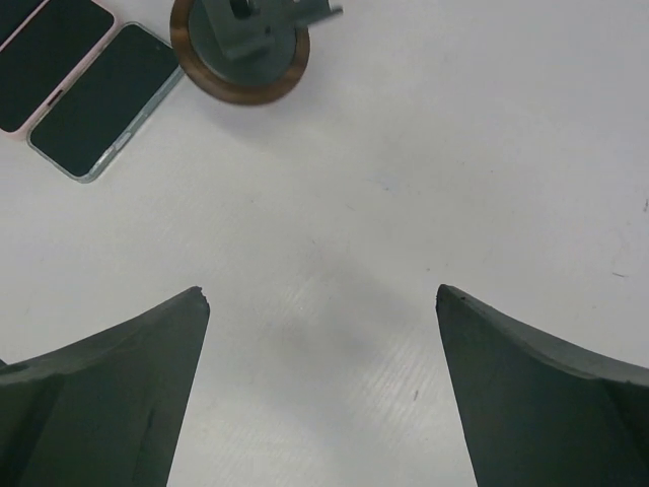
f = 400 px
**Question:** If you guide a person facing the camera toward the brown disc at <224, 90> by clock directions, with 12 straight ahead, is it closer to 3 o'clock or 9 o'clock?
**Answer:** 3 o'clock

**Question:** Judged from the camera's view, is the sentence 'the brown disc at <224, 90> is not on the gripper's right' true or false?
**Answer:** true

